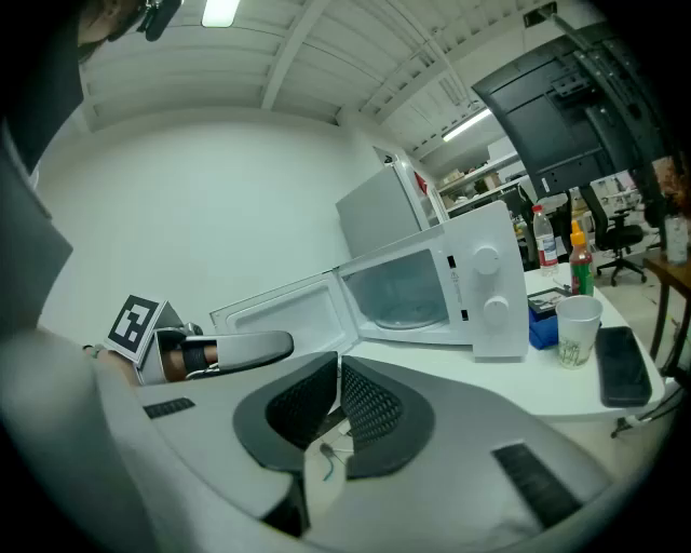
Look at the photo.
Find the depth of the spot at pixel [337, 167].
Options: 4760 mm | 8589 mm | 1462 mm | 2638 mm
1462 mm
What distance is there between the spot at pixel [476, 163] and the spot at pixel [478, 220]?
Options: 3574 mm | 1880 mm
3574 mm
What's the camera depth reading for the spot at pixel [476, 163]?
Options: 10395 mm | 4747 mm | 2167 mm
2167 mm
